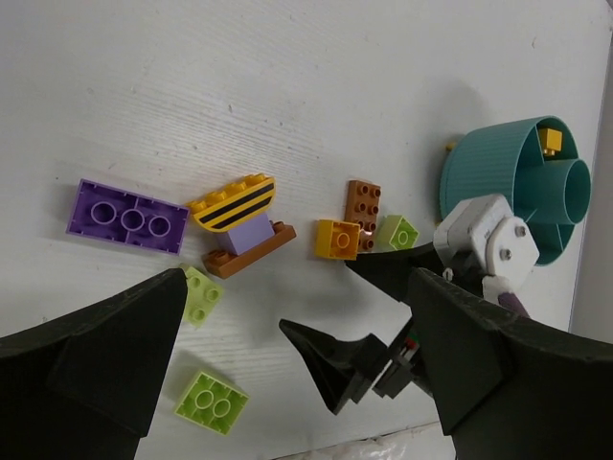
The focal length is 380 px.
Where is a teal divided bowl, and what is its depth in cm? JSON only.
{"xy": [499, 158], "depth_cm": 34.2}
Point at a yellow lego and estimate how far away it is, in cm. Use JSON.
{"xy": [337, 241], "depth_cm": 31.4}
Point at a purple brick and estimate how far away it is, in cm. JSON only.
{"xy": [107, 213], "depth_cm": 21.9}
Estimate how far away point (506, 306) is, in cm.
17.0
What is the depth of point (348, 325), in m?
0.357
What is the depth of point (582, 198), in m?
0.375
